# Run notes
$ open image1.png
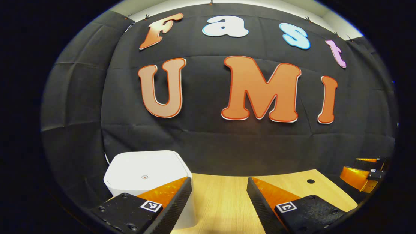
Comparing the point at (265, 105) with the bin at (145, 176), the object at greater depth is the point at (265, 105).
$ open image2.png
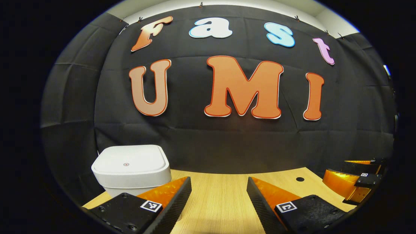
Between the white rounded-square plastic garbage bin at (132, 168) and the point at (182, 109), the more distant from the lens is the point at (182, 109).
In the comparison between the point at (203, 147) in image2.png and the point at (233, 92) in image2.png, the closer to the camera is the point at (233, 92) in image2.png.
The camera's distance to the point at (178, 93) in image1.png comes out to 56 centimeters.
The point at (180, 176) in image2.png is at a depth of 65 centimeters.
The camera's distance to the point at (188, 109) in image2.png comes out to 59 centimeters.
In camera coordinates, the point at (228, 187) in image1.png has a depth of 56 centimeters.
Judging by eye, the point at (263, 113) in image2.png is 54 centimeters from the camera.
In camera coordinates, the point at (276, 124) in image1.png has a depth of 51 centimeters.
